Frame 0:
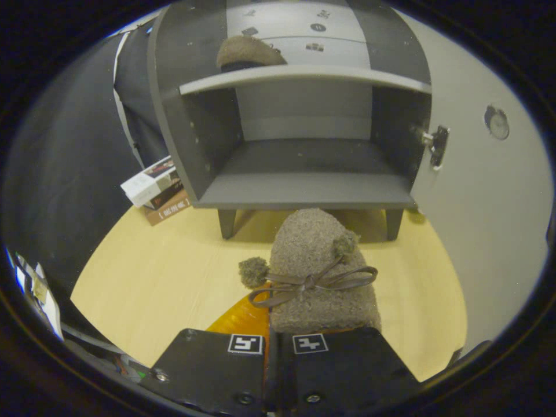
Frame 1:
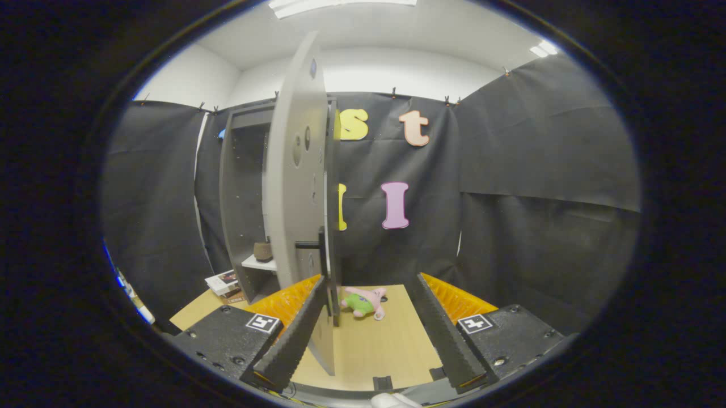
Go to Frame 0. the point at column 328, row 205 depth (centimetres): 26.3
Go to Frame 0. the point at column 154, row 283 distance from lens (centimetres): 30.0
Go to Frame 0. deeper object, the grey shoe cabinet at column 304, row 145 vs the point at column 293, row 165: grey shoe cabinet at column 304, row 145
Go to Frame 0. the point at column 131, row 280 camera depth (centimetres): 30.2
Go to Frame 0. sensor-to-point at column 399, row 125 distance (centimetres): 27.0
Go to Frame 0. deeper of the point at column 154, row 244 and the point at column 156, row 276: point at column 154, row 244
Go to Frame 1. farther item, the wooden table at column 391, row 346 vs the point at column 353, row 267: point at column 353, row 267
